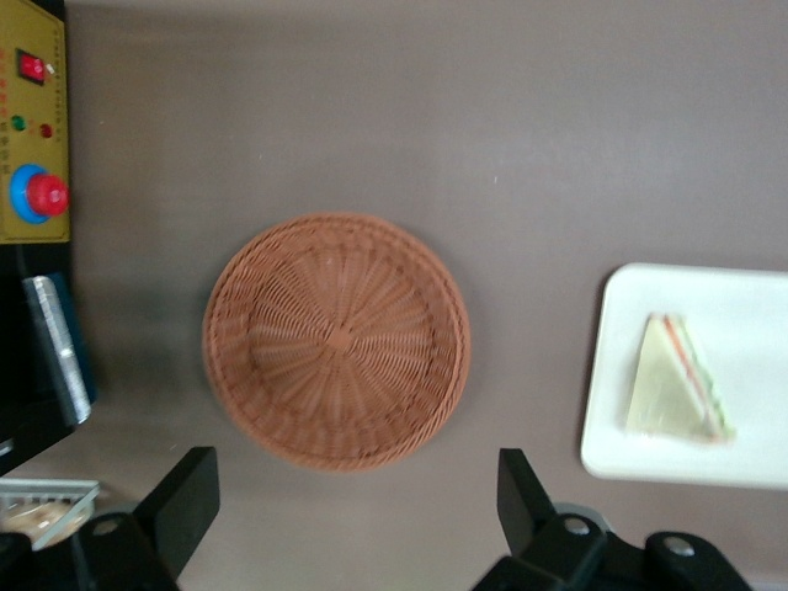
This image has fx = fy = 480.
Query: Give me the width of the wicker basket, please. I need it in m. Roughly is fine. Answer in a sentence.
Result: It's about 0.29 metres across.
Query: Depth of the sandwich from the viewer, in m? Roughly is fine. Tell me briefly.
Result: Depth: 0.59 metres.
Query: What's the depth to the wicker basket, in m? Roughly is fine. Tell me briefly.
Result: Approximately 0.56 metres.
